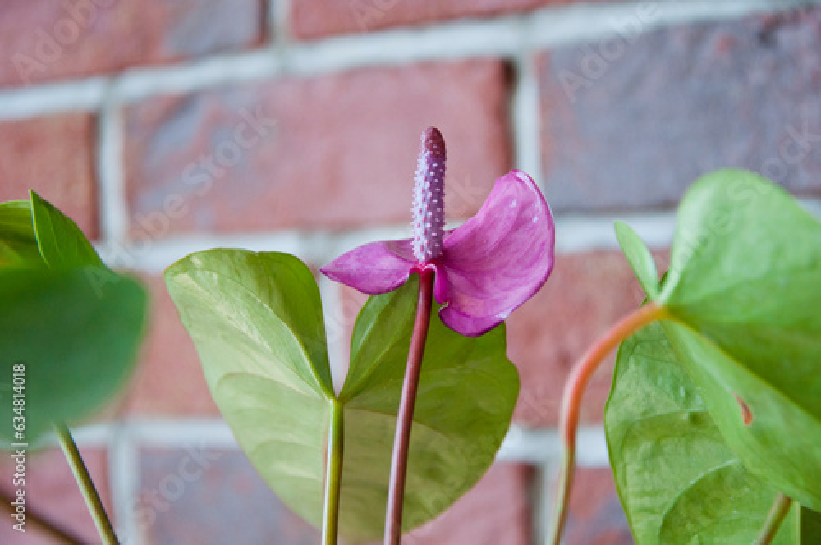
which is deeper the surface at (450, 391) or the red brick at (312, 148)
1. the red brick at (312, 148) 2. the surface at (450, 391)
1. the red brick at (312, 148)
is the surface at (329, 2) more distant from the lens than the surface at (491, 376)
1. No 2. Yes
2. Yes
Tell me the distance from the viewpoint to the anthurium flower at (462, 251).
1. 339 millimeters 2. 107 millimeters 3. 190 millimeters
1. 339 millimeters
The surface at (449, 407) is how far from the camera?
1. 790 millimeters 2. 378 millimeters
2. 378 millimeters
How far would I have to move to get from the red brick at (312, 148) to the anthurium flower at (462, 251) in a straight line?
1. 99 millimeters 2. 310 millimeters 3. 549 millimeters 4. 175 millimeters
2. 310 millimeters
